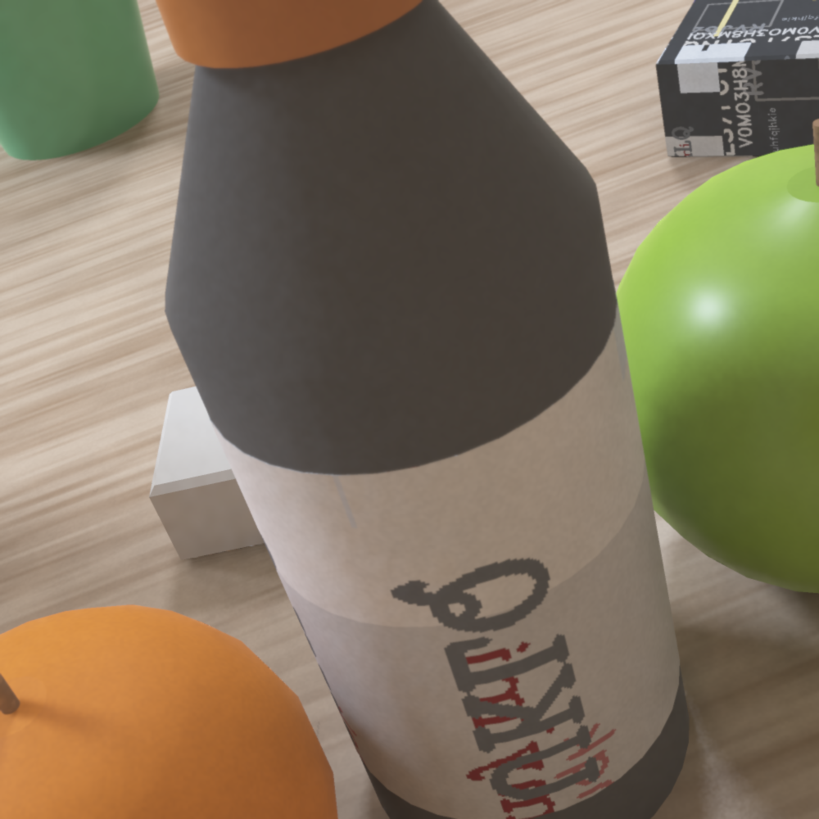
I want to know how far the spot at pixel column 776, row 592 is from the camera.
~22.1 cm.
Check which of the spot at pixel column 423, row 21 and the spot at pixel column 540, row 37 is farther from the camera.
The spot at pixel column 540, row 37.
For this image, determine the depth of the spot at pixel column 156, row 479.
~25.5 cm.
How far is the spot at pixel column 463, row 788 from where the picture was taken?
~17.8 cm.
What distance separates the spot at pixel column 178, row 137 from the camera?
~44.5 cm.
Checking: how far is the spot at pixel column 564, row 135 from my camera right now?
~37.4 cm.
